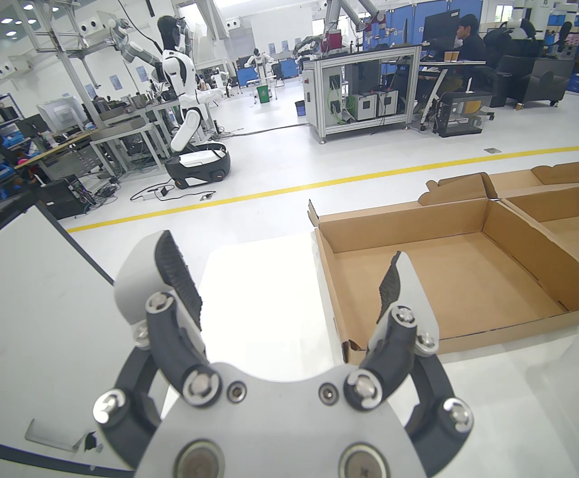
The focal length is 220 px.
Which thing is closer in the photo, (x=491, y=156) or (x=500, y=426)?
(x=500, y=426)

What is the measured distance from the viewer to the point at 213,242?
167.2cm

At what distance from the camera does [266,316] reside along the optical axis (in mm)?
348

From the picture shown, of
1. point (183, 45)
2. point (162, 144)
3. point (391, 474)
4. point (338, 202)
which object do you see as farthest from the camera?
point (162, 144)

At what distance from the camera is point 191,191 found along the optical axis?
8.026ft

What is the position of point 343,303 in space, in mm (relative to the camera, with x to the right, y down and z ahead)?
(78, 79, 278)

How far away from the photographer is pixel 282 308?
35.5 cm

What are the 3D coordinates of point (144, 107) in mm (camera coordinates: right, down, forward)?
(-2115, -2068, 3174)

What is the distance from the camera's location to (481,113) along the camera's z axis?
2.26m

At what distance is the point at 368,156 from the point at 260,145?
1654 millimetres

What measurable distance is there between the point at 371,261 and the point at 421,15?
3617 mm

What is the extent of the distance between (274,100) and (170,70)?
14.745 feet

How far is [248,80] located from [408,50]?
16.541 ft

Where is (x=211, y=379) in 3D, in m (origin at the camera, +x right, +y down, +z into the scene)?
(-0.020, 0.039, 0.060)

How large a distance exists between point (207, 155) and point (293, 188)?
3.470 feet

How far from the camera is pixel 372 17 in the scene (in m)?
2.33

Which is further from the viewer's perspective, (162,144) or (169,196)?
(162,144)

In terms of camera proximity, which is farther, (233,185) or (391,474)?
(233,185)

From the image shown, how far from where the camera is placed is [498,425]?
0.19m

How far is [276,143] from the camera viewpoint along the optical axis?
3.14m

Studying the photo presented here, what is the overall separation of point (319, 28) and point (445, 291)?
7.32 m

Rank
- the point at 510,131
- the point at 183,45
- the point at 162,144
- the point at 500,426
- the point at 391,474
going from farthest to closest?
1. the point at 162,144
2. the point at 510,131
3. the point at 183,45
4. the point at 500,426
5. the point at 391,474

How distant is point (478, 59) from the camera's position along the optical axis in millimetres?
2201
